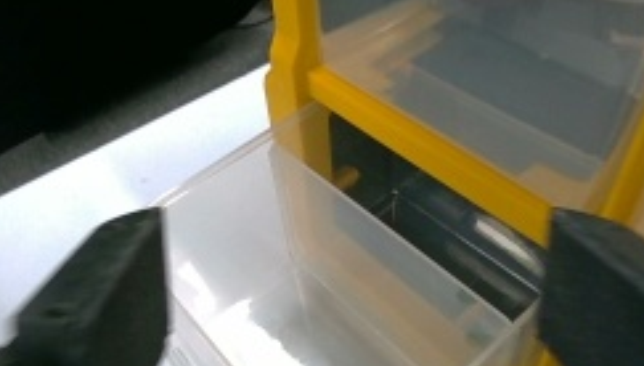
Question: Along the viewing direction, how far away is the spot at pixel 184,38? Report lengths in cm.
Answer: 144.6 centimeters.

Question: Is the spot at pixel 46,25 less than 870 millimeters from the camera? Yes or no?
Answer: No.

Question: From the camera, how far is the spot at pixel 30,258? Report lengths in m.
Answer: 0.323 meters.

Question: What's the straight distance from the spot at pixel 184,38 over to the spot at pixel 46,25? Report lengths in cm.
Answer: 35.0 centimeters.

